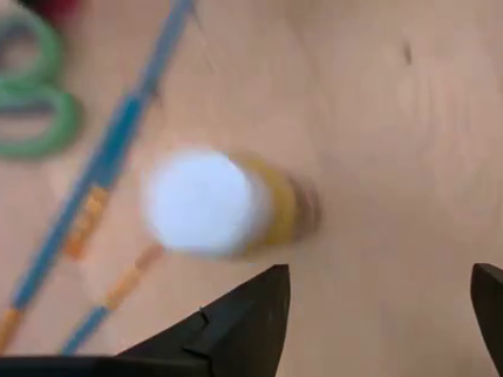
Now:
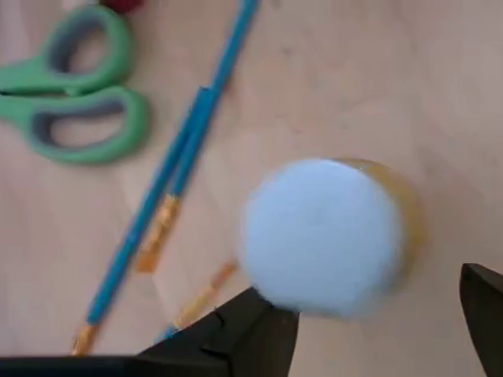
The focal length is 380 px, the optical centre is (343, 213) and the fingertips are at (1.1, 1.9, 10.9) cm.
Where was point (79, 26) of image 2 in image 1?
[7, 29]
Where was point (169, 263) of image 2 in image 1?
[97, 249]
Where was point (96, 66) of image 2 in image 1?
[25, 67]
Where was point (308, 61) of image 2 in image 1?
[226, 71]
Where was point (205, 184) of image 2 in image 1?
[134, 179]
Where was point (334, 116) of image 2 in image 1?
[247, 121]
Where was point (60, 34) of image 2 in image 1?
out of view
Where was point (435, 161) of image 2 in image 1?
[329, 162]
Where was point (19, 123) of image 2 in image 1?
out of view
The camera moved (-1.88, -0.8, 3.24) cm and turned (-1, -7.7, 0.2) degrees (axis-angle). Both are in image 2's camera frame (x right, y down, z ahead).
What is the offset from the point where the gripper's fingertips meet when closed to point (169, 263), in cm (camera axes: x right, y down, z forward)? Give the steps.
Same point in image 1: (97, 249)
Lens distortion: small
Without the rotation = (97, 249) rotated by (1, 7.7, -0.2) degrees = (164, 241)
Shift in y = 241 - 263 = -22 px
Pixels from centre = 241 - 213 = 28 px
Depth = (focal length * move down - pixels from centre * move ahead) / shift = (380 * (-0.8) - 28 * 3.24) / (-22) = (-304 - 90.72) / (-22) = -394.72 / (-22) = 17.9 cm
Right of the camera = (x - centre x) * depth / focal length = (169 - 343) * 17.9 / 380 = -8.2 cm
Down from the camera = (y - centre y) * depth / focal length = (263 - 213) * 17.9 / 380 = 2.4 cm
From the fingertips = (right, down, depth) - fingertips = (-8.2, 2.4, 17.9) - (1.1, 1.9, 10.9) = (-9.3, 0.5, 7.0) cm
If I closed now, would that point be between the fingertips? no
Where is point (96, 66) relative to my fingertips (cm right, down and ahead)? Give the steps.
Same point in image 1: (25, 67)
Lens distortion: small
Without the rotation = (25, 67) rotated by (1, 7.7, -0.2) degrees = (101, 74)
Shift in y = 74 - 66 = 8 px, too small to triangulate
Depth by eye ~ 18.2 cm
Right of the camera ~ -12.0 cm
Down from the camera ~ -7.1 cm
From the fingertips = (right, down, depth) - fingertips = (-12.0, -7.1, 18.2) - (1.1, 1.9, 10.9) = (-13.1, -9.0, 7.3) cm
If I closed now, would that point be between the fingertips? no
